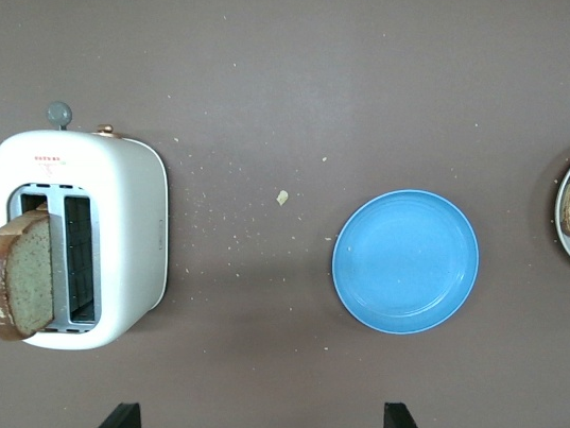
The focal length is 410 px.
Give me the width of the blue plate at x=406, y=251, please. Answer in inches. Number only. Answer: 7.8
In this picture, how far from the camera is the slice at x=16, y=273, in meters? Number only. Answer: 0.349
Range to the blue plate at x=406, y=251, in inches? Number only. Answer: 22.4
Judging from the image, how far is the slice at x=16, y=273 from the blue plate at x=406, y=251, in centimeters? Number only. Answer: 45.2
